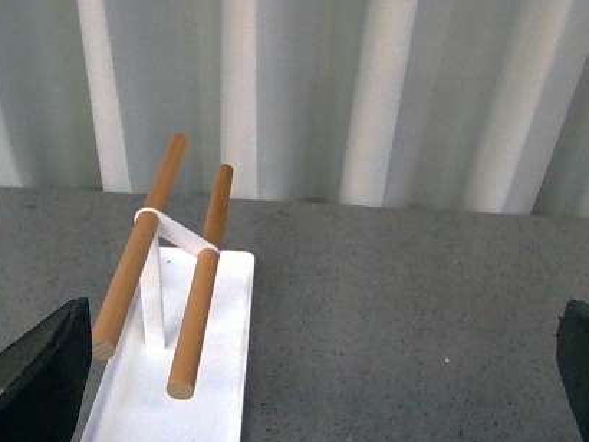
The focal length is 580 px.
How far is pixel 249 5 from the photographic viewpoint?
1.793 ft

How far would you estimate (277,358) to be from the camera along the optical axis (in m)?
0.473

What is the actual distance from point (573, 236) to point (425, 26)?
0.300 meters

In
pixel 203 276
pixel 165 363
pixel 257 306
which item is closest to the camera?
pixel 203 276

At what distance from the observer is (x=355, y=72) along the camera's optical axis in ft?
2.020

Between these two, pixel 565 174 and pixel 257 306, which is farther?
pixel 565 174

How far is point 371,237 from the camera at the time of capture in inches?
25.14

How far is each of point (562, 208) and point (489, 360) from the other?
322 mm

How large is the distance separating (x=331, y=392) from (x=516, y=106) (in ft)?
1.215

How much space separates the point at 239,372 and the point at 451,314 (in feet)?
0.673

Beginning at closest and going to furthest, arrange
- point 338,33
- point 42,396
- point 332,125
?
point 42,396, point 338,33, point 332,125

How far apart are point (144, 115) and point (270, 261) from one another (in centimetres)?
21.8

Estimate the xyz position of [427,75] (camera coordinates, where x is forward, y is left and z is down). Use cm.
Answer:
(60.5, -13.9, -15.3)

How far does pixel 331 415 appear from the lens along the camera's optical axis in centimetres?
42.9

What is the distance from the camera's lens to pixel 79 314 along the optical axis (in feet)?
0.307

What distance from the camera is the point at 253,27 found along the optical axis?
558mm

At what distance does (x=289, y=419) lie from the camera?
0.423 metres

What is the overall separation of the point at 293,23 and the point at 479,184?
11.73 inches

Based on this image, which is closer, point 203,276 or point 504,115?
point 203,276

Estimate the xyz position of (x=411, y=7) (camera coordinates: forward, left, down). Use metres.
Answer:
(0.553, -0.113, -0.206)

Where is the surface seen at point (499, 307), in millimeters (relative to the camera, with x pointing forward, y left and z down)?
(546, -190, 81)

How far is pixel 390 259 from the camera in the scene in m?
0.604

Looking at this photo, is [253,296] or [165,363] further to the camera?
[253,296]
